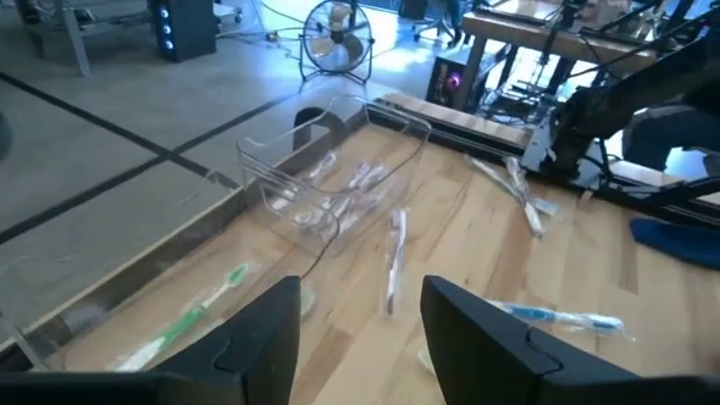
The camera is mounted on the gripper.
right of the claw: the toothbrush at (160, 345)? No.
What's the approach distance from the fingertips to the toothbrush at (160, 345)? 21.1 cm.
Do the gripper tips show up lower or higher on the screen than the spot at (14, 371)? Higher.
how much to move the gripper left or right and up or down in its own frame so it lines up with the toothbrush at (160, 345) Left by 17.2 cm and down by 17.9 cm.
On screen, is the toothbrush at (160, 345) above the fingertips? No.
